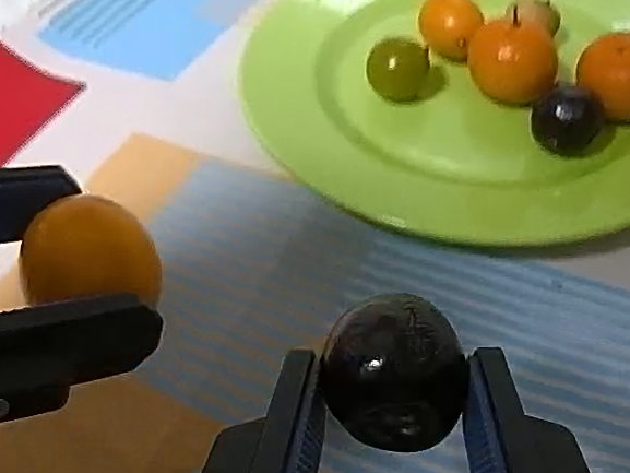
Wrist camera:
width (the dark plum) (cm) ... 2.6
